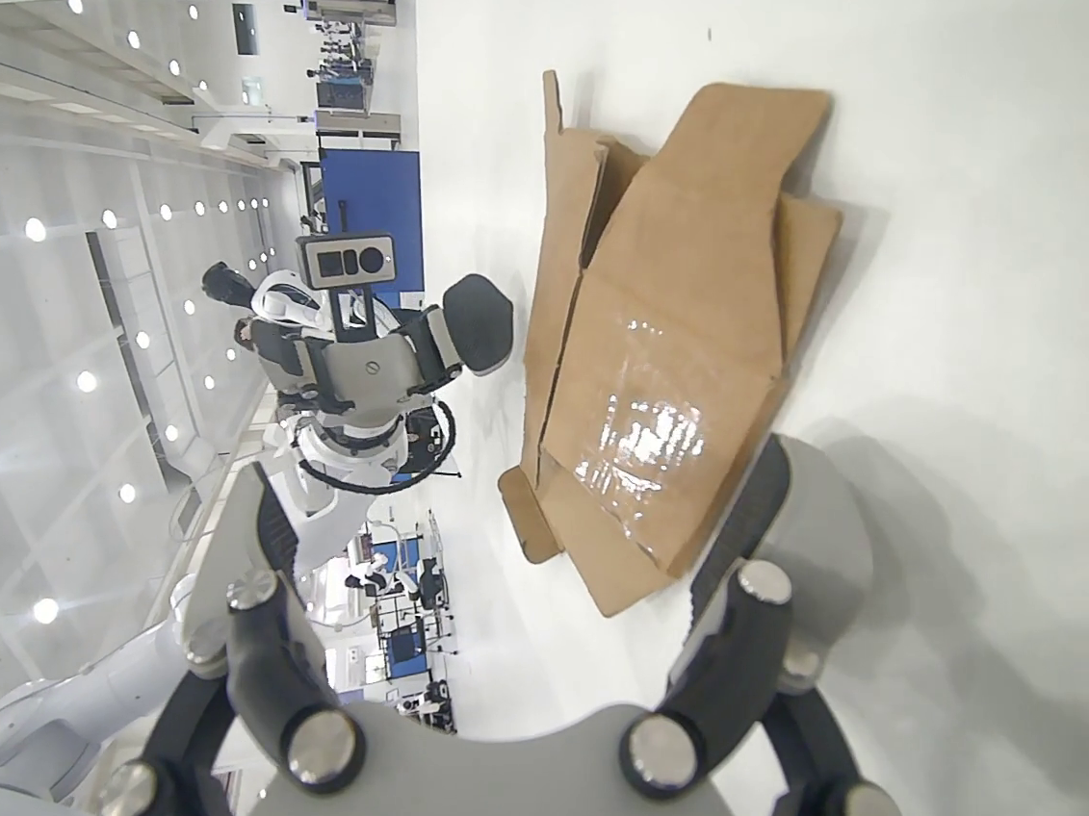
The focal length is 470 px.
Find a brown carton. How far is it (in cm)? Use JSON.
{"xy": [680, 268], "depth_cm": 13.0}
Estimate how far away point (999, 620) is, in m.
0.074
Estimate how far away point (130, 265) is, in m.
5.534
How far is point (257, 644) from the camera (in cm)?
7.2
